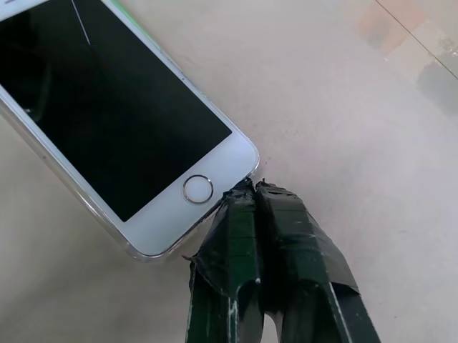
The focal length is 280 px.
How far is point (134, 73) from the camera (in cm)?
10.6
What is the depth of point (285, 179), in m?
0.116
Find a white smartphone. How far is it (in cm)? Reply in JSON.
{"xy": [150, 155], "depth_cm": 9.8}
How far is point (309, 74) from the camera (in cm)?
13.6
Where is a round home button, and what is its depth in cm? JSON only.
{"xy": [197, 187], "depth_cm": 9.8}
